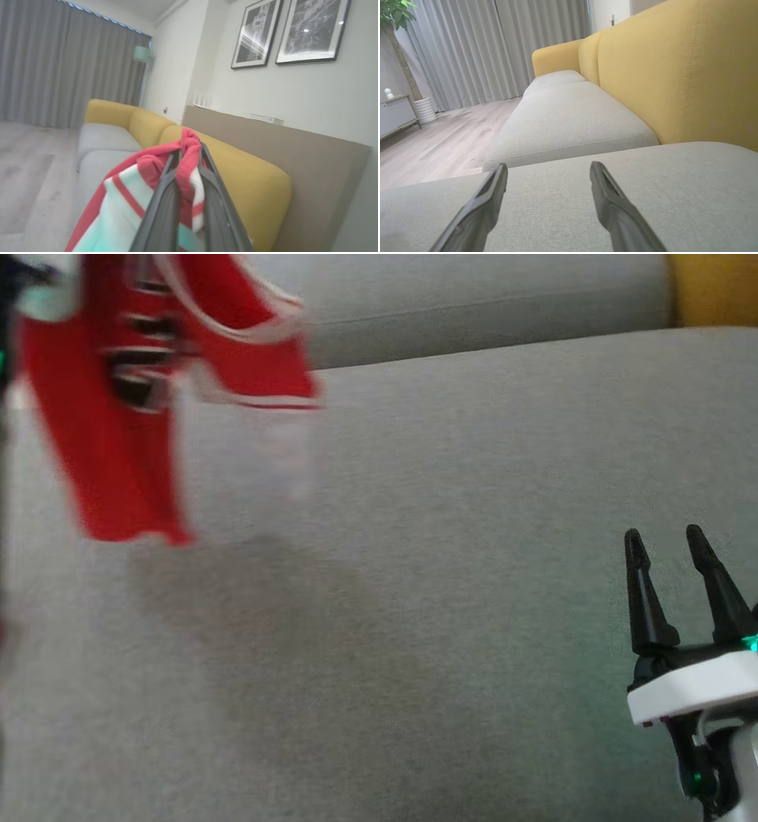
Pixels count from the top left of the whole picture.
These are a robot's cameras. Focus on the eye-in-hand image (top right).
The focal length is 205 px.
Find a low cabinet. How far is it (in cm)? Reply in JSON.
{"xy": [383, 115], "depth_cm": 228.3}
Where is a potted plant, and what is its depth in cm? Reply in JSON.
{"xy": [392, 19], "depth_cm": 259.1}
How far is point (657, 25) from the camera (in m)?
0.58
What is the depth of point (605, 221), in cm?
8.2
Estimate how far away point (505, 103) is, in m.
3.36
